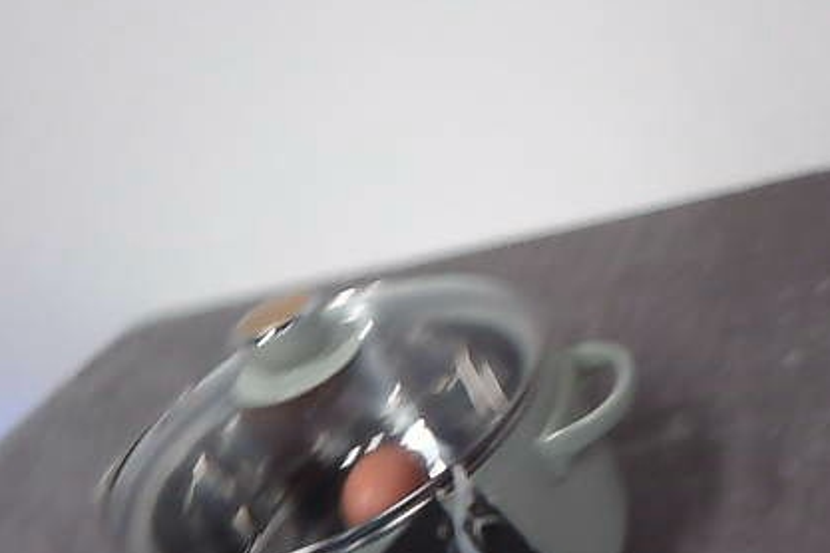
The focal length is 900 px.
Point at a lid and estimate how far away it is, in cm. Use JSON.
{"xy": [393, 374], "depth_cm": 52.6}
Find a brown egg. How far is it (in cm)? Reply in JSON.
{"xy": [389, 474], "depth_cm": 46.9}
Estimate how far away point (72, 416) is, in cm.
95.5
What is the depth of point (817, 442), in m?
0.490
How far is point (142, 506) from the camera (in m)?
0.462
